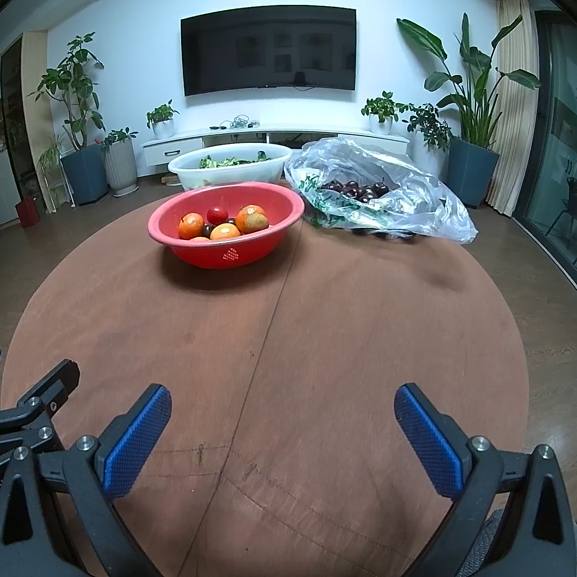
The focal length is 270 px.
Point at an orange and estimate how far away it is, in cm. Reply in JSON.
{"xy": [225, 231], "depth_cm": 32.2}
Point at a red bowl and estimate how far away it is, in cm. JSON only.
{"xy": [282, 205], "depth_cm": 35.5}
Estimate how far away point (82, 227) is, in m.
1.571
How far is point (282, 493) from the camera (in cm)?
14.6
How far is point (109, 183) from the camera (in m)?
1.853
